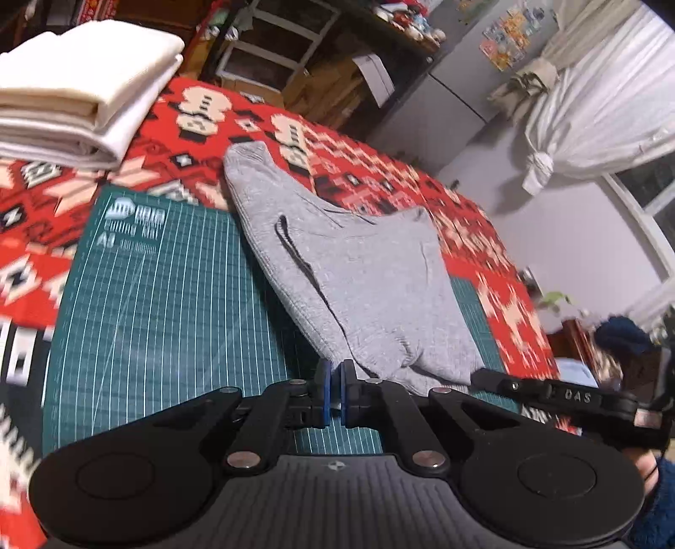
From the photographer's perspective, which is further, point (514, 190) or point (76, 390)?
point (514, 190)

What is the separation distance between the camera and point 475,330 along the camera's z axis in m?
0.37

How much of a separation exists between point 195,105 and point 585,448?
0.43m

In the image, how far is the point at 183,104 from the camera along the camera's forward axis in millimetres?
292

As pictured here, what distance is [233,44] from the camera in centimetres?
123.5

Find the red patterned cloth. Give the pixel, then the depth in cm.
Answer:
(350,165), 42.4 cm

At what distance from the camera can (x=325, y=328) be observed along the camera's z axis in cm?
20.5

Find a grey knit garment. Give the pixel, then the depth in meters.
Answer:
(371, 287), 0.270 meters

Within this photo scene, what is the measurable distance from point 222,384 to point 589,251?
4.841ft

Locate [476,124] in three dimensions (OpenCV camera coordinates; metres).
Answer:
(0.799, -0.979, 1.499)

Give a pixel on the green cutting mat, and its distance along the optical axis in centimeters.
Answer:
(169, 317), 17.3 centimeters

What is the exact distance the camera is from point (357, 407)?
100 mm

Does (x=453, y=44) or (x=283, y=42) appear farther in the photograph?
(x=283, y=42)

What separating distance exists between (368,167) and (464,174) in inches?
60.67

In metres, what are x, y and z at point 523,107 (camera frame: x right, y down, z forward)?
(0.964, -0.970, 1.205)

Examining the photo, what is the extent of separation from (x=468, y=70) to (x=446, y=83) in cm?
14.9

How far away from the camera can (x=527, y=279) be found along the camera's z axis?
127.2 centimetres

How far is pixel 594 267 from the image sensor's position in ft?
3.33

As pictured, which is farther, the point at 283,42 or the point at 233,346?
the point at 283,42

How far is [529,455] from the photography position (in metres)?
0.05
